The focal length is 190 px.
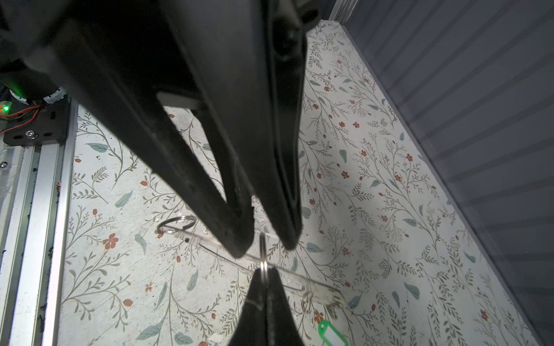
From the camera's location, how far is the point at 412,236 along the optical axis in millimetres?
382

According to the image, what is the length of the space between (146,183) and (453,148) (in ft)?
2.148

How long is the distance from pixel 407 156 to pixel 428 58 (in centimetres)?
23.4

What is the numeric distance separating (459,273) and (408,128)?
13.47 inches

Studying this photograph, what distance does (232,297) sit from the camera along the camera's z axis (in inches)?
10.87

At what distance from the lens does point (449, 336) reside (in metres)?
0.320

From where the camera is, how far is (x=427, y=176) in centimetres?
45.8

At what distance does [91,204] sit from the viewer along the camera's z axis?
0.935 ft

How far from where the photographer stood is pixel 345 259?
0.335 metres

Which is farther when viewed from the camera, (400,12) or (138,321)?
(400,12)

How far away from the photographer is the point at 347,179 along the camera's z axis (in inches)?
15.91

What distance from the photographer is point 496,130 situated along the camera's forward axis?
1.273 feet

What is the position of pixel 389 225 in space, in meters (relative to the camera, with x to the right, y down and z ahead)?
(0.241, 0.105, 0.381)

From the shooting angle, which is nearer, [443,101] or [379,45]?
[443,101]

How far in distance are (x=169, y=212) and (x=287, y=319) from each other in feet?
0.944

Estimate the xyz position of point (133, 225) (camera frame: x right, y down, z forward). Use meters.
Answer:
(-0.195, 0.079, 0.285)

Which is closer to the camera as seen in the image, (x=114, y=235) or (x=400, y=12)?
(x=114, y=235)

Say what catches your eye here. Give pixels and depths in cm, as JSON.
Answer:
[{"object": "key tag", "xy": [330, 332], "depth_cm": 28.1}]
